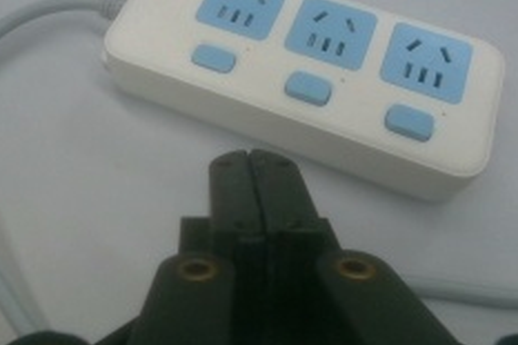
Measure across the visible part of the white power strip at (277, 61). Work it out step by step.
Real size ≈ 16.4 cm
Opposite edges: (124, 10), (493, 133)
Size in the image = sqrt((493 - 124)^2 + (133 - 10)^2) = 389 px
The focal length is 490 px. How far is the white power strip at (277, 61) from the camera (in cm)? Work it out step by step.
Distance = focal length * real size / size in the image = 490 * 16.4 / 389 = 20.7 cm
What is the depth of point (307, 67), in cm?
20.5
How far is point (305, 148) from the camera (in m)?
0.21
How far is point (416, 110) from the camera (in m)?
0.19
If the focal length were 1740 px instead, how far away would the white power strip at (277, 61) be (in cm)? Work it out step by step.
Distance = focal length * real size / size in the image = 1740 * 16.4 / 389 = 73.4 cm
